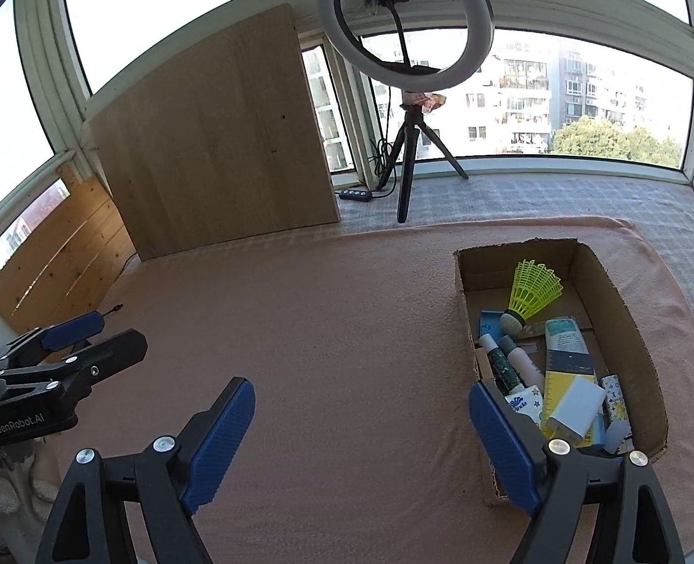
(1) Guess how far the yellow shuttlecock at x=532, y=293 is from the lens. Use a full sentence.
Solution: Looking through the camera, the yellow shuttlecock at x=532, y=293 is about 27.2 centimetres away.
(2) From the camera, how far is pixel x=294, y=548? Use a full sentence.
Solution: From where the picture was taken, pixel x=294, y=548 is about 19.7 centimetres away.
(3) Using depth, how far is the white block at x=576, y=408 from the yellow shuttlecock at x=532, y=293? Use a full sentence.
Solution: From the white block at x=576, y=408 to the yellow shuttlecock at x=532, y=293 it is 13.2 centimetres.
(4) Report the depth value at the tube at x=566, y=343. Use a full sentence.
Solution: Judging by eye, the tube at x=566, y=343 is 23.8 centimetres from the camera.
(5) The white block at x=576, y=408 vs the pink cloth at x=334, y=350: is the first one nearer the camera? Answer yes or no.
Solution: yes
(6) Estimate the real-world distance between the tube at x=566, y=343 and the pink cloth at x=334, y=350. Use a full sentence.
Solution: The vector from the tube at x=566, y=343 to the pink cloth at x=334, y=350 has a length of 25.3 centimetres.
